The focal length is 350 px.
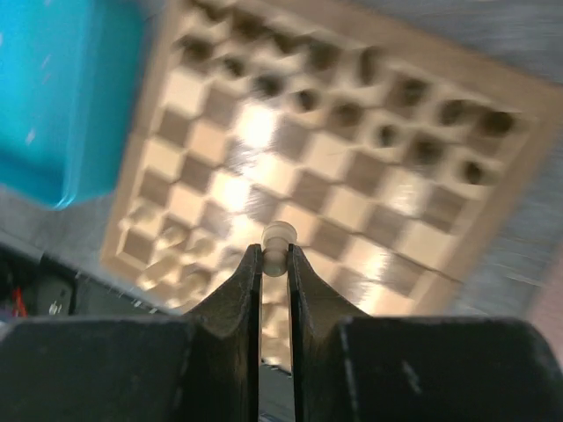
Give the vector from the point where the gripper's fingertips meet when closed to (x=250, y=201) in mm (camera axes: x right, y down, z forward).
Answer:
(-22, -26, 129)

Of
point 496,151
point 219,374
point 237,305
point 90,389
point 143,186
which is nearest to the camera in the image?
point 90,389

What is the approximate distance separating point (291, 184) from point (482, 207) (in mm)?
137

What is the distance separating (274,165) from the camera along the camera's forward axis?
267mm

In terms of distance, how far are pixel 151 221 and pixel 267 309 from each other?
12.9cm

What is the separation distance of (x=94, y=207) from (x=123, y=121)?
0.317 feet

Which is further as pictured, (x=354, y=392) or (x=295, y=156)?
(x=295, y=156)

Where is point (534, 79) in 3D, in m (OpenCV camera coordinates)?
(0.161, -0.084, 0.216)

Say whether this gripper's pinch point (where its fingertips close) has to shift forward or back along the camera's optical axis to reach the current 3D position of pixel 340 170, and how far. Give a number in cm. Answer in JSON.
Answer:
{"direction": "forward", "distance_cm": 10.7}

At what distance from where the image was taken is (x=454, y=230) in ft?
0.81

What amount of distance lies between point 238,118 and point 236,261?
0.389 feet

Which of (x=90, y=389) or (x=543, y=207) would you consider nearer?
(x=90, y=389)

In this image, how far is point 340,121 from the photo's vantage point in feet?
0.81

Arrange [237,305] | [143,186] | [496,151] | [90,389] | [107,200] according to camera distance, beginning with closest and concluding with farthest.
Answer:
[90,389]
[237,305]
[496,151]
[143,186]
[107,200]

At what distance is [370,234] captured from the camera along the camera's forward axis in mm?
262

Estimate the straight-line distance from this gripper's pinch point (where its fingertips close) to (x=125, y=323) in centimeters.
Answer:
11.6

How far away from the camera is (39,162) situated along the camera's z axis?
34.7 cm

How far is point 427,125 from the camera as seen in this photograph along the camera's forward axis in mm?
236

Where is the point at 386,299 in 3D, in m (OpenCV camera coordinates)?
(0.084, 0.070, 0.272)

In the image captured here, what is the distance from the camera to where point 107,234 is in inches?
12.60

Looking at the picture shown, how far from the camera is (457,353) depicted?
1.27 inches

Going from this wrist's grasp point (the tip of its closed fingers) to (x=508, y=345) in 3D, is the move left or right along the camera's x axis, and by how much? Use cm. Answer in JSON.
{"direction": "right", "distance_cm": 2.4}

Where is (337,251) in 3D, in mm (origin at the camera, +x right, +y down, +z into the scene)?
(45, 32, 272)

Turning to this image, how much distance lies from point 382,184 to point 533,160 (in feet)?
0.32

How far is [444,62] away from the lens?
0.738 ft

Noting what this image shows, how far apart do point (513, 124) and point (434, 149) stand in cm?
5.1

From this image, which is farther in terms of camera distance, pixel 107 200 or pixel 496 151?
pixel 107 200
